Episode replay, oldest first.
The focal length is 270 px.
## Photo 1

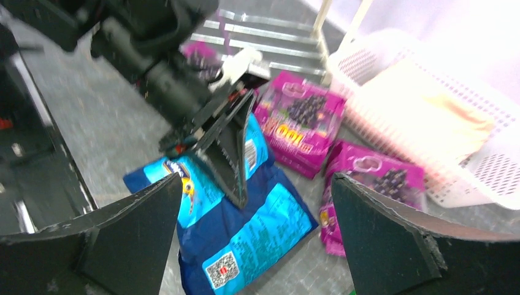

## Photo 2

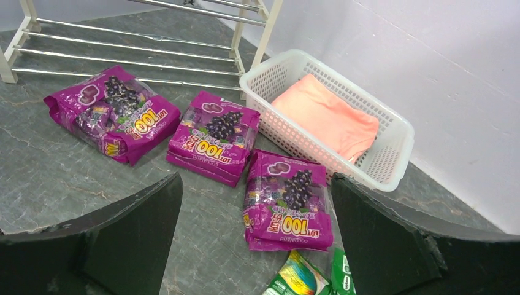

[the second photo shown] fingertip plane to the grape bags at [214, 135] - 225 mm
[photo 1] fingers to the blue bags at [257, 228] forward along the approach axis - 31 mm
